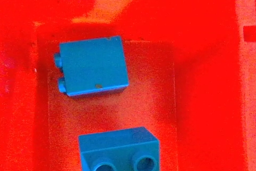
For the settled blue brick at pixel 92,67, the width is 3.9 cm.
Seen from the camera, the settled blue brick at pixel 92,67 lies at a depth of 12.7 cm.
